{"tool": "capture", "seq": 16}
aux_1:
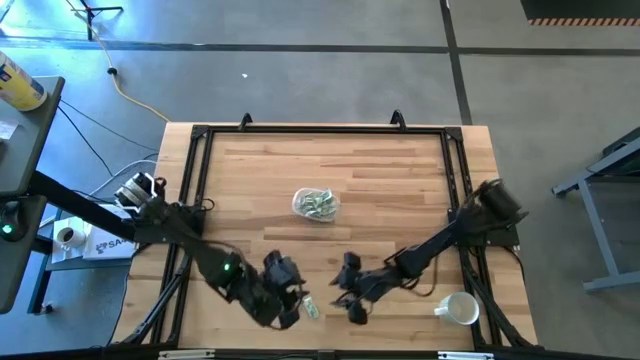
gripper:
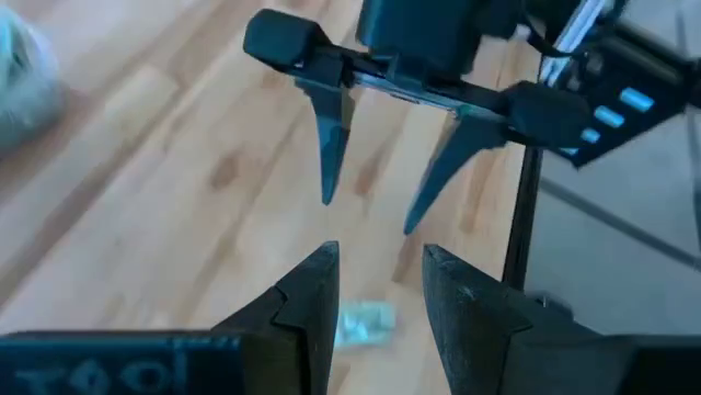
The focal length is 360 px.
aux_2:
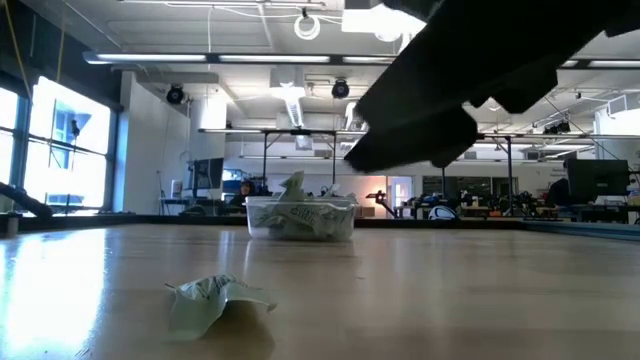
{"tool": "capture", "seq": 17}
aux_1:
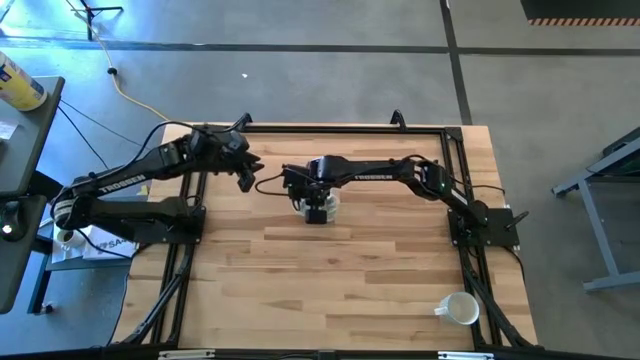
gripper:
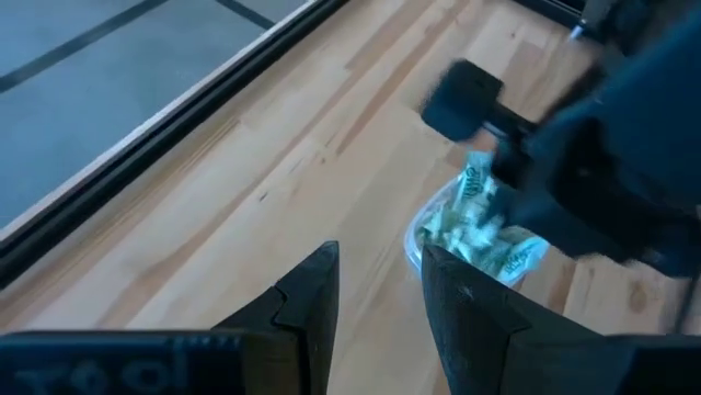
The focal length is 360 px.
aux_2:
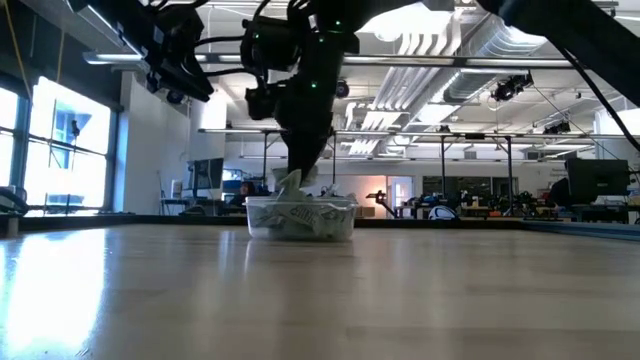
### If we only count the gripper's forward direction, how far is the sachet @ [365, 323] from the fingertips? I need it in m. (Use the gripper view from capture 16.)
0.115 m

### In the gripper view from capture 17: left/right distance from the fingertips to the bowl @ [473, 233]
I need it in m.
0.090 m right

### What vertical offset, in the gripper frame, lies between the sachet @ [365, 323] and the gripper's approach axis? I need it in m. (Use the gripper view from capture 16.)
0.116 m down

